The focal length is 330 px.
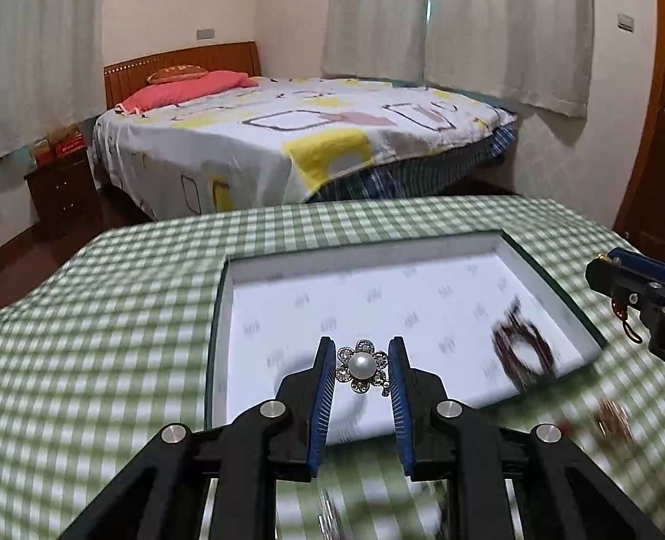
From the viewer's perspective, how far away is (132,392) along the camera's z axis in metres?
0.233

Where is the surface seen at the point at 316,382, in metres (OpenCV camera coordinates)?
(-0.005, 0.032, 0.091)

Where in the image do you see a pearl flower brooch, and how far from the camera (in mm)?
(362, 366), 122 mm

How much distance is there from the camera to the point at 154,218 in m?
1.161

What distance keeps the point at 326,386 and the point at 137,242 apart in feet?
1.642

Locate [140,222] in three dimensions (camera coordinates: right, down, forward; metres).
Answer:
(-1.072, -0.258, 1.566)

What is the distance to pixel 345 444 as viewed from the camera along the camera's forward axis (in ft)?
0.664

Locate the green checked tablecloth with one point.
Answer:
(72, 349)

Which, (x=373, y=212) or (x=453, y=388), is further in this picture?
(x=373, y=212)

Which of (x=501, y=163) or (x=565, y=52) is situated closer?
(x=565, y=52)

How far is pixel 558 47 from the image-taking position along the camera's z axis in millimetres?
966

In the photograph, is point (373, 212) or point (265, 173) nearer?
point (373, 212)

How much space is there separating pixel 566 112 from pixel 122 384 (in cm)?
177.9

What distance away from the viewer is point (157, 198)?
1.043m

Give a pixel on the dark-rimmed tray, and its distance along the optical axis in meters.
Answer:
(397, 305), 0.314 meters

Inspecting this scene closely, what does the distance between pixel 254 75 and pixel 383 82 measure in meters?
1.370

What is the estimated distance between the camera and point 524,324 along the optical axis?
0.917ft

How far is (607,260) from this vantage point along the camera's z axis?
0.127 m

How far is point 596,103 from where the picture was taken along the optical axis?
3.366ft

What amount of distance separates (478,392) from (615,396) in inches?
5.75

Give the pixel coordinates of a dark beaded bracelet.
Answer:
(523, 355)
